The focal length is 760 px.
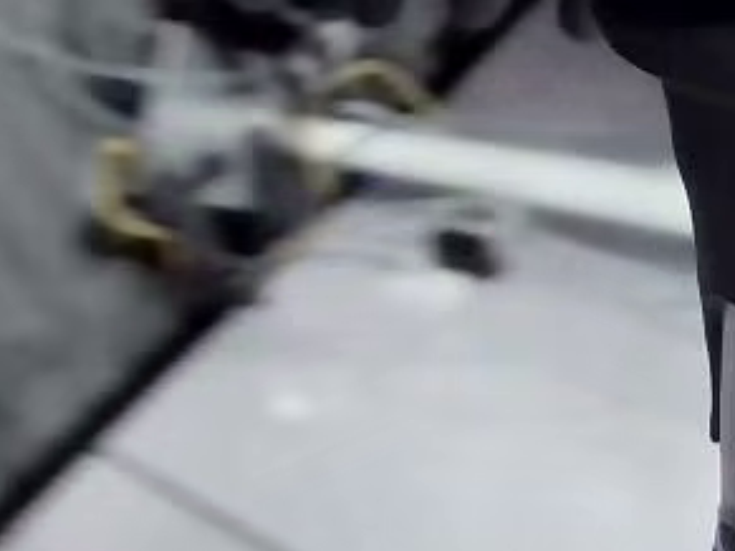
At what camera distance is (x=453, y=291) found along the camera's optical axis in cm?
75.5

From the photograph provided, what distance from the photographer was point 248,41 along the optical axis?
0.764 meters

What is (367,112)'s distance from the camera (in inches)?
32.56

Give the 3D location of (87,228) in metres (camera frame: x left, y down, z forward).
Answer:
(0.264, -0.048, 0.747)

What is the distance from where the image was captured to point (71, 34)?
0.672m

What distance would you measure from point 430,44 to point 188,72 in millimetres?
430

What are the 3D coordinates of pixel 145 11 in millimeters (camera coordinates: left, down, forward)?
(211, -251, 713)

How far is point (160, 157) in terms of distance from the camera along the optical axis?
735 mm

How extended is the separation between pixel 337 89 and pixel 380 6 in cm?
67.1

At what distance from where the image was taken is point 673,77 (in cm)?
6.1

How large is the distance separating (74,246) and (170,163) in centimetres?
11.6

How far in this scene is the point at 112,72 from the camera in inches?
27.91

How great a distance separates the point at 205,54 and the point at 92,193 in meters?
0.169

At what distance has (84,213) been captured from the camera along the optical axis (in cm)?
73.9

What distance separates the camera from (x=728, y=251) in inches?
3.25

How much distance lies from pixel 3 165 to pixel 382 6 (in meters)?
0.569

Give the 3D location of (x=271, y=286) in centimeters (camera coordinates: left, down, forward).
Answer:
(10.2, 0.9, 83.8)

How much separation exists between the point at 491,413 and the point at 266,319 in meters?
0.270
